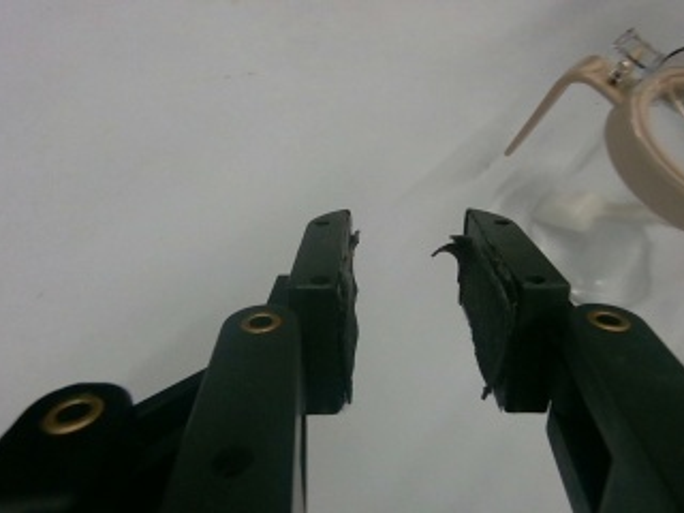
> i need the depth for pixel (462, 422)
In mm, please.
202 millimetres.
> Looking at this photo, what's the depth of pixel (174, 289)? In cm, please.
21.7 centimetres.
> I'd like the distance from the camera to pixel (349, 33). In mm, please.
318 millimetres.
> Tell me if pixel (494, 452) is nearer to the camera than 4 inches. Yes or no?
No.
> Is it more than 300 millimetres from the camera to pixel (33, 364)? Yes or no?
No.
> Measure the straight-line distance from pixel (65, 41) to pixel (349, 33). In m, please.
0.173 metres.
